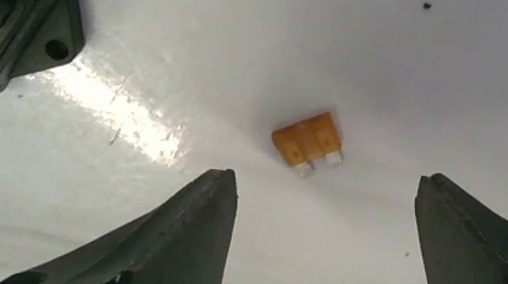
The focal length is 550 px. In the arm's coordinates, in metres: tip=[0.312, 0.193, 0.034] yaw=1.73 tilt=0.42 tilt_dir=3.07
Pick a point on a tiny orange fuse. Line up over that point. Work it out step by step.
Tiny orange fuse: at (311, 139)
Going straight down, the gripper lands at: (310, 146)
Offset right in the image ≈ 0.000 m
Offset up in the image ≈ 0.003 m
Image right, in the arm's axes = (cos(yaw), sin(yaw)) = (cos(1.73), sin(1.73)) = (-0.159, 0.987)
Image up, in the arm's axes = (-sin(yaw), cos(yaw)) = (-0.987, -0.159)
Move = offset right * image right + offset up * image up = 0.000 * (-0.159, 0.987) + 0.003 * (-0.987, -0.159) = (-0.003, 0.000) m
New position = tip + move = (0.312, 0.193) + (-0.003, 0.000) = (0.309, 0.193) m
Length of the move = sqrt((-0.003)^2 + 0.000^2) = 0.003 m
Lined up before moving (within 0.02 m)? 0.003 < 0.02, so yes
